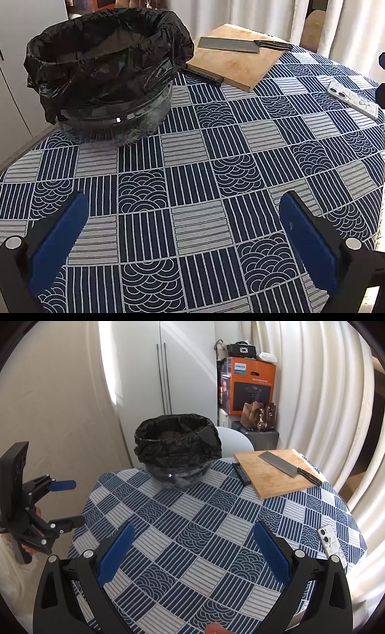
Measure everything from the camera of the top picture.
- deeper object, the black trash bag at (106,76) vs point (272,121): Point (272,121).
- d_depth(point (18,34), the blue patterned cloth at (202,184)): 20.8 in.
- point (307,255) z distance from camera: 3.4 in.
